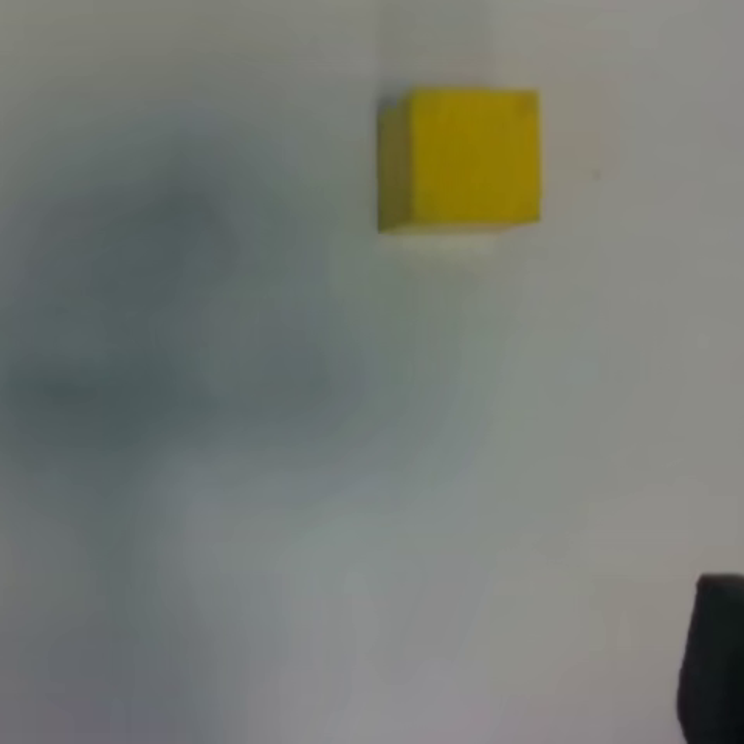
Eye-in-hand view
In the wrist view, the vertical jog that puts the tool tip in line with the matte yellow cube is 0.03 m up.
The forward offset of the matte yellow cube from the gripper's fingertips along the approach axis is 0.18 m.
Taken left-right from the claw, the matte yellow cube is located 0.04 m to the right.
